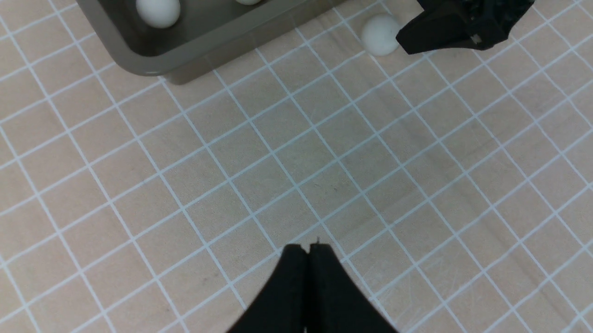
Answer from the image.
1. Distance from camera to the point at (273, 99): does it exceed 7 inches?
Yes.
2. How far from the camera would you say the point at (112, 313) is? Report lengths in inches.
13.4 inches.
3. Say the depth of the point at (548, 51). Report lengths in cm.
44.9 centimetres.
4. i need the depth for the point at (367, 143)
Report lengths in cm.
40.2 centimetres.
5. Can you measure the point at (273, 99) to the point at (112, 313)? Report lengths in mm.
234 millimetres.
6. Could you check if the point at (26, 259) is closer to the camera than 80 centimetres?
Yes.
